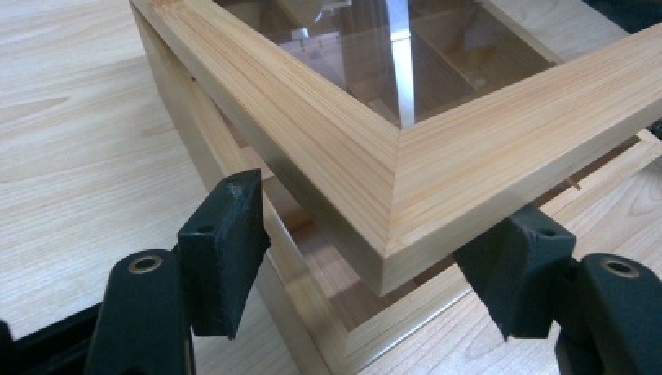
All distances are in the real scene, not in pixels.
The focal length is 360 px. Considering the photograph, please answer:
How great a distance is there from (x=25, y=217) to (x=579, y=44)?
0.515 m

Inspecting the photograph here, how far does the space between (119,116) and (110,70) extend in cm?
4.8

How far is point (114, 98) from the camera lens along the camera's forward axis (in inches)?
9.84

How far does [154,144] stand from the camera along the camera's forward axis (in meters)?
0.235

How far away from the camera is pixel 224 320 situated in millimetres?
75

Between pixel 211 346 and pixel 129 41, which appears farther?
pixel 129 41

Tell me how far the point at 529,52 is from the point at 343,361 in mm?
235

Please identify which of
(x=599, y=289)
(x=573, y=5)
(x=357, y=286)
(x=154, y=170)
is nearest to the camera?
(x=599, y=289)

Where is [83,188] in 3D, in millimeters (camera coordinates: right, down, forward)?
(-150, 0, 211)

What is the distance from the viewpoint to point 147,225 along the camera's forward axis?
0.672ft

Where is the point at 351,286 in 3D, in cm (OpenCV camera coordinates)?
(1.1, 5.5, 19.8)

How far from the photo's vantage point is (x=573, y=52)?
0.377 m

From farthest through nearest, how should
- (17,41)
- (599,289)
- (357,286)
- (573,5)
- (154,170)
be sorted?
(573,5), (17,41), (154,170), (357,286), (599,289)

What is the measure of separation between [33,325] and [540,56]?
1.089ft

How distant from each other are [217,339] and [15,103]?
8.40 inches

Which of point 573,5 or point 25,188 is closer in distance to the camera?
point 25,188

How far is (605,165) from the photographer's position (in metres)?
0.189

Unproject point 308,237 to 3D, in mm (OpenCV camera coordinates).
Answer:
(-13, 29, 210)

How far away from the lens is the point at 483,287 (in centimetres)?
8.6

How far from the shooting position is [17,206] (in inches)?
7.83

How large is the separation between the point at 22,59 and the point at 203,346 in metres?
0.252

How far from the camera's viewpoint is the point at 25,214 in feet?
0.648

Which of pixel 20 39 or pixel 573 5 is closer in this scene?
pixel 20 39
